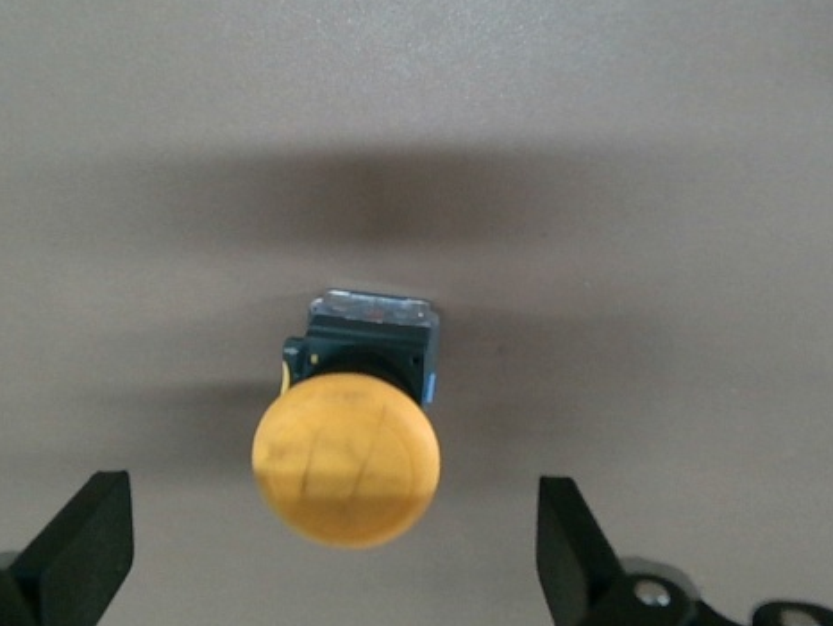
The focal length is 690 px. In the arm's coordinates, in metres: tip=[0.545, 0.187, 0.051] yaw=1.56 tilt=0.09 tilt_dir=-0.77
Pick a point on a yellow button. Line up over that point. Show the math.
Yellow button: at (344, 449)
Going straight down, the gripper lands at: (341, 494)
Error right in the image ≈ 0.004 m
Error up in the image ≈ 0.021 m
Image right, in the arm's axes = (cos(yaw), sin(yaw)) = (cos(1.56), sin(1.56)) = (0.011, 1.000)
Image up, in the arm's axes = (-sin(yaw), cos(yaw)) = (-1.000, 0.011)
Move = error right × image right + error up × image up = 0.004 × (0.011, 1.000) + 0.021 × (-1.000, 0.011) = (-0.021, 0.004) m
Target = tip + move = (0.545, 0.187) + (-0.021, 0.004) = (0.524, 0.191) m
Length of the move = √((-0.021)² + 0.004²) = 0.021 m
Already lined up (within 0.02 m)? 0.021 ≥ 0.02, so no
